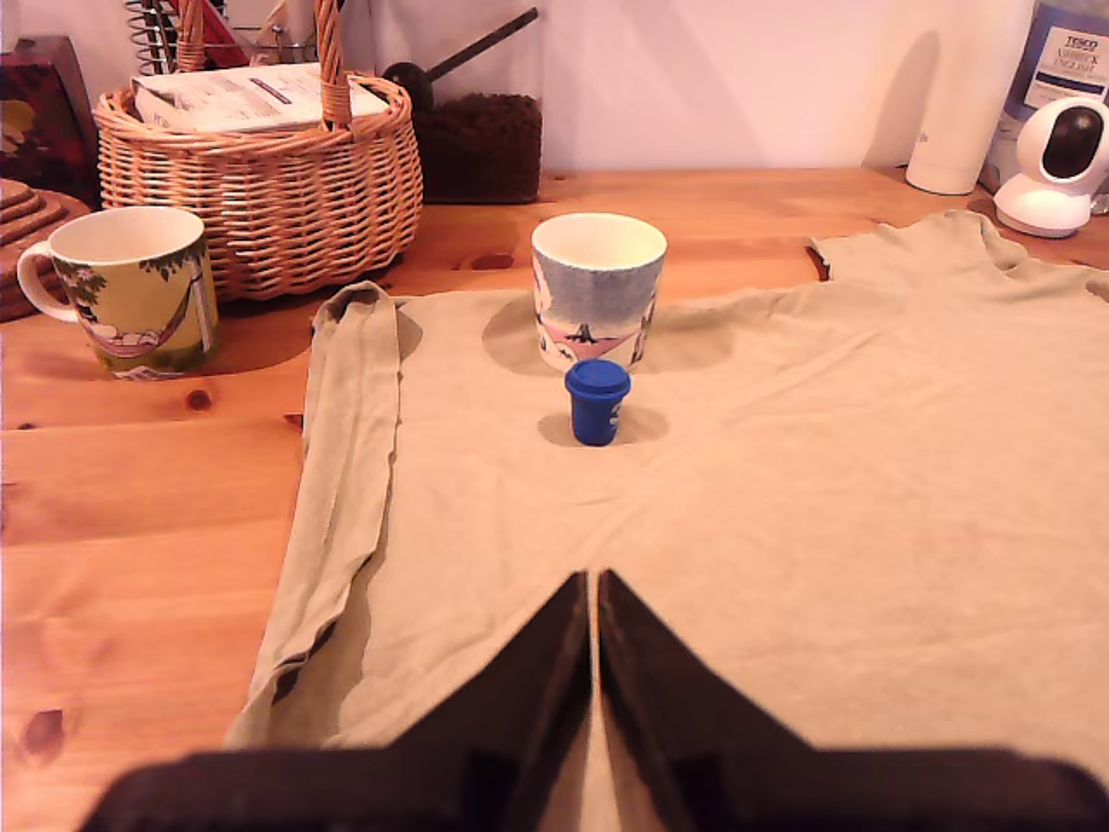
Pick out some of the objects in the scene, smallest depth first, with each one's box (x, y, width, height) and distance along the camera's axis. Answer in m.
1. blue plastic container: [565, 359, 66, 86], 0.411 m
2. beige cloth: [229, 211, 880, 571], 0.412 m
3. yellow patterned mug: [17, 206, 201, 172], 0.427 m
4. blue patterned cup: [532, 213, 135, 160], 0.446 m
5. wicker basket: [95, 0, 328, 300], 0.519 m
6. white book: [132, 62, 256, 70], 0.537 m
7. black spoon: [383, 7, 156, 104], 0.671 m
8. white security camera: [995, 97, 114, 140], 0.689 m
9. blue plastic container: [1005, 0, 104, 121], 0.714 m
10. white bottle: [906, 0, 128, 194], 0.727 m

